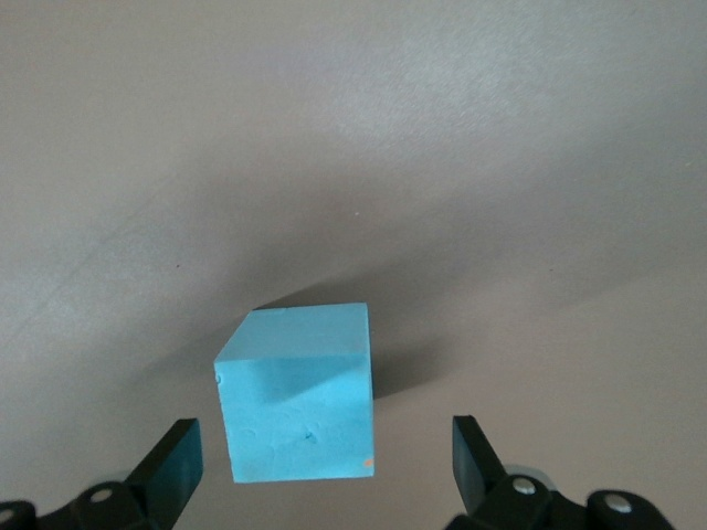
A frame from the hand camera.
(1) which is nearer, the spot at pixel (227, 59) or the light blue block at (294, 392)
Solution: light blue block at (294, 392)
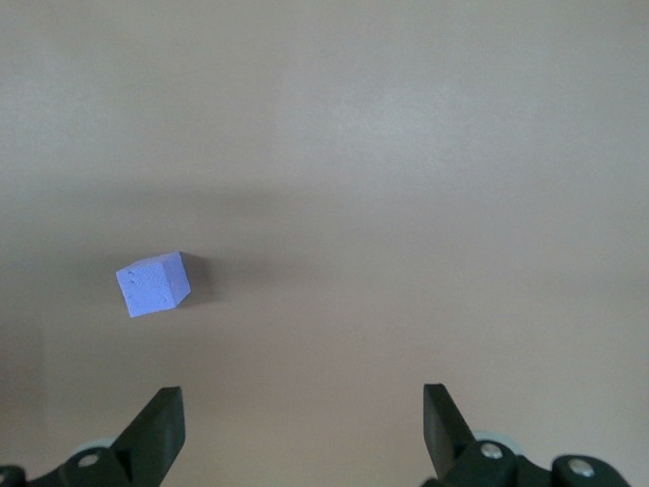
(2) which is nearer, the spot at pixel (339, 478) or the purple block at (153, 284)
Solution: purple block at (153, 284)
